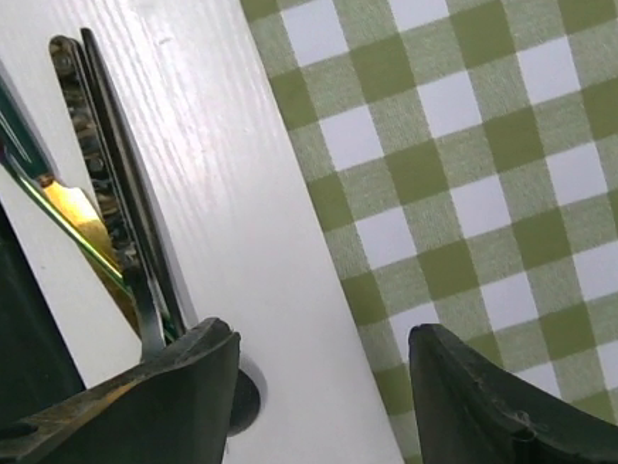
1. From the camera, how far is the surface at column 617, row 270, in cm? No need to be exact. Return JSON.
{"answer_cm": 27}
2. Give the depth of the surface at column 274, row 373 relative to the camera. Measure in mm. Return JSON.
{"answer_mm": 279}
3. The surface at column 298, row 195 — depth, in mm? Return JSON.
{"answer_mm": 266}
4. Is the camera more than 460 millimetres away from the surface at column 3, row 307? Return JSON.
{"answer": false}
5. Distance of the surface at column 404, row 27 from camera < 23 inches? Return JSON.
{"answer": true}
